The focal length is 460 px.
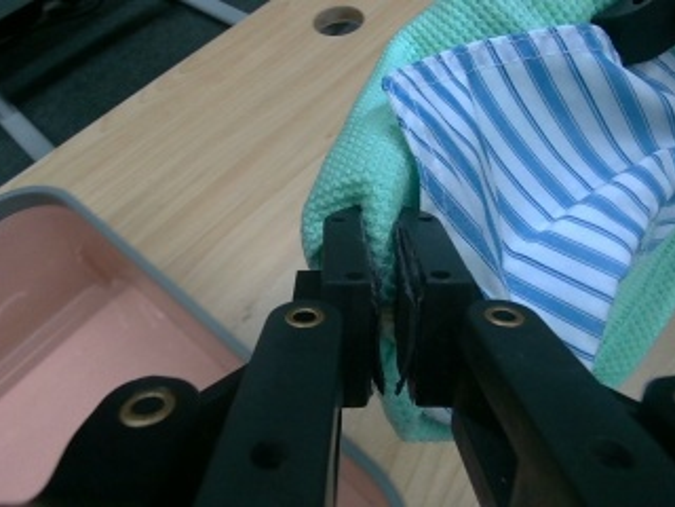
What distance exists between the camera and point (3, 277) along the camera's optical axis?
0.262 m

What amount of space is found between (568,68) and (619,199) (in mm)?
35

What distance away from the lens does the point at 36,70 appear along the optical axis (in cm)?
159.8

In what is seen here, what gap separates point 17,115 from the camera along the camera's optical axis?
1472 millimetres

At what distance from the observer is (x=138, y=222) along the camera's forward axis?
34.0 centimetres

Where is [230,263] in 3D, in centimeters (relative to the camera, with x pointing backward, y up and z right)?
(-31.2, -0.6, -7.2)

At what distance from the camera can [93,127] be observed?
40.3 cm

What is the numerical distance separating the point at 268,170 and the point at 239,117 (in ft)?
0.226

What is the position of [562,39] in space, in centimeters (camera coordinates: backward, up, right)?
(-11.1, 5.3, 5.5)

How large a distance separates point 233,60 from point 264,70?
1.50 inches

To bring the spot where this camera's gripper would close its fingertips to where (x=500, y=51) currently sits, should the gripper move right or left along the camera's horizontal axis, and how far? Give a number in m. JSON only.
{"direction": "right", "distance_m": 0.029}

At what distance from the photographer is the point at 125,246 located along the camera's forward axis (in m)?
0.216

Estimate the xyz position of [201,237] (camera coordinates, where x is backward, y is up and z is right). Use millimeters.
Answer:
(-326, 11, -96)

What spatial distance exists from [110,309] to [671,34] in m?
0.310

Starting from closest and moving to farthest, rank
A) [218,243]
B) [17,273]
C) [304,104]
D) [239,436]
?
1. [239,436]
2. [17,273]
3. [218,243]
4. [304,104]

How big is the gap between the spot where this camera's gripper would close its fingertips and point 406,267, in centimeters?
2.0

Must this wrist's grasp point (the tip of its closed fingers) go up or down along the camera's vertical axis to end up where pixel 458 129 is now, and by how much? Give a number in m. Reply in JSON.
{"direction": "up", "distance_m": 0.032}

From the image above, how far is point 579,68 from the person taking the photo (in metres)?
0.112

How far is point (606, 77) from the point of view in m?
0.113

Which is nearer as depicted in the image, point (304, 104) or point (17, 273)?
point (17, 273)

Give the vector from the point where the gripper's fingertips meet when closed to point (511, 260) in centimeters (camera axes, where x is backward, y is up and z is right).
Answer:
(-0.1, 0.0, 3.1)

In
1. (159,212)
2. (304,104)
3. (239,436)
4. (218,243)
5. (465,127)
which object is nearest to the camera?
(239,436)

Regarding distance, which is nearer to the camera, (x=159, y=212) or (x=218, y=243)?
(x=218, y=243)

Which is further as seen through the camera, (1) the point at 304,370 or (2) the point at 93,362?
(2) the point at 93,362

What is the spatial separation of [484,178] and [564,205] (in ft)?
0.079

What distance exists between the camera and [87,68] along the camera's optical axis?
1.572 m

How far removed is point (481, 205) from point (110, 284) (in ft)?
0.886
